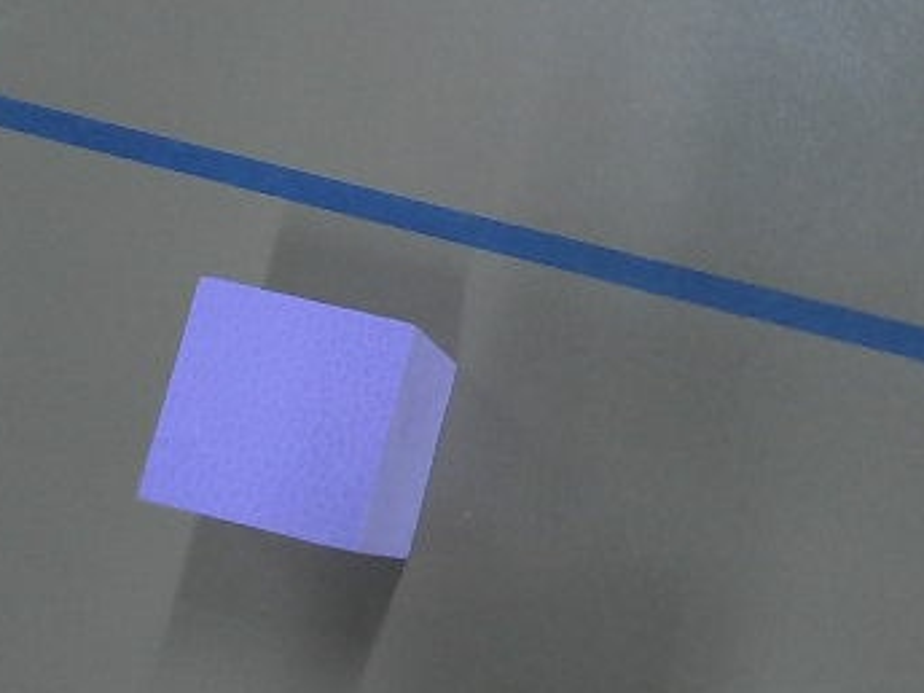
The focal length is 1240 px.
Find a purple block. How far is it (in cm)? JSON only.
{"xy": [302, 412], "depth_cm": 32.2}
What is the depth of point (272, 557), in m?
0.379
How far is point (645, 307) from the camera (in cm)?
37.9
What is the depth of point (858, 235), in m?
0.376
